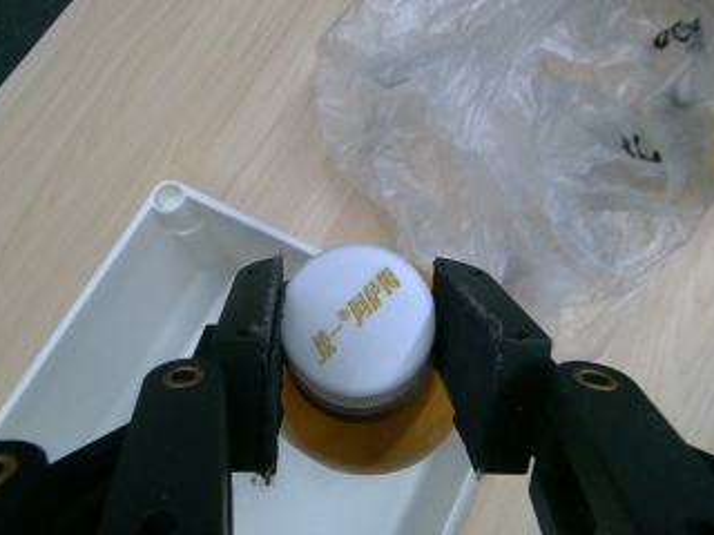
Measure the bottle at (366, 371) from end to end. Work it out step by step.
Physical span ≈ 4.6 cm
Edge pixels: (363, 245), (369, 470)
Span in pixels = √((369 − 363)² + (470 − 245)²) = 225 px
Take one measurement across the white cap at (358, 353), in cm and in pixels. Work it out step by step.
Physical span ≈ 3.2 cm
Edge pixels: (358, 246), (358, 411)
Span in pixels = 411 − 246 = 165 px
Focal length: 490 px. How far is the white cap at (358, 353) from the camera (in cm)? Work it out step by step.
Depth = focal length × physical span / span in pixels = 490 × 3.2 / 165 = 9.5 cm
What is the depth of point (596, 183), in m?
0.248
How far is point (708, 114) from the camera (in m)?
0.281
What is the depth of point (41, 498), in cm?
5.5
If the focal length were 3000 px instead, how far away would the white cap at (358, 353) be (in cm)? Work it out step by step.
Depth = focal length × physical span / span in pixels = 3000 × 3.2 / 165 = 58.2 cm
